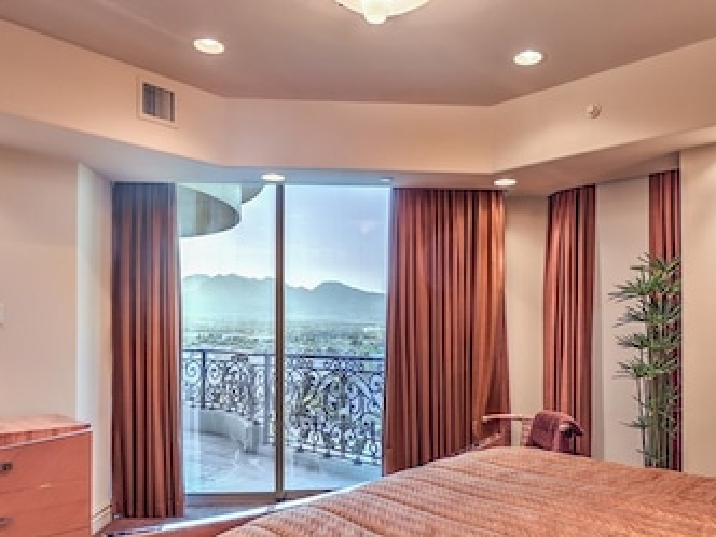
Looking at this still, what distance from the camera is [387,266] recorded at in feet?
13.6

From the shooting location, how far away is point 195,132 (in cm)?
345

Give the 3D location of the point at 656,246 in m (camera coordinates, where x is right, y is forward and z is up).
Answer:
(1.89, 3.42, 0.13)

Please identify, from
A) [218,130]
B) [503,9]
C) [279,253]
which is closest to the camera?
[503,9]

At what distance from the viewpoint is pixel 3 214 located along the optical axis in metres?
3.33

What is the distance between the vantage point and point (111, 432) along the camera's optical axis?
3845 millimetres

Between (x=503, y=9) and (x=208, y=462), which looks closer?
(x=503, y=9)

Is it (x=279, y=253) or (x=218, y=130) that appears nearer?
(x=218, y=130)

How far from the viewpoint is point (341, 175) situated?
3739 millimetres

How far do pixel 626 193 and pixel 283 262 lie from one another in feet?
7.98

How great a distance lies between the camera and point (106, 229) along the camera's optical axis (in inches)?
156

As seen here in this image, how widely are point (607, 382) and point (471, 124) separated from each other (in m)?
1.93

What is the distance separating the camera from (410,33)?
2759 millimetres

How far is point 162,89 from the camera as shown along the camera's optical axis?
131 inches

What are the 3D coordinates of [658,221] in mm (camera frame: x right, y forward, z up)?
(1898, 3435, 286)

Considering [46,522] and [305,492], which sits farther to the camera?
[305,492]

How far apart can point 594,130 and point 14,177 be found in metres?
3.22

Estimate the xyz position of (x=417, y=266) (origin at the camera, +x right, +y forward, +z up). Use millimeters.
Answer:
(444, 4043, -4)

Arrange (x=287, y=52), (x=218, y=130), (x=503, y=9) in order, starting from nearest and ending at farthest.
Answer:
(x=503, y=9), (x=287, y=52), (x=218, y=130)

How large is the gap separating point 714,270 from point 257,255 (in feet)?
9.75

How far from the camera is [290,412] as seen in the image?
4.24m

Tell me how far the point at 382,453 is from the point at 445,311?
1128 millimetres

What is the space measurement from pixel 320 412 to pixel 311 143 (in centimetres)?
206
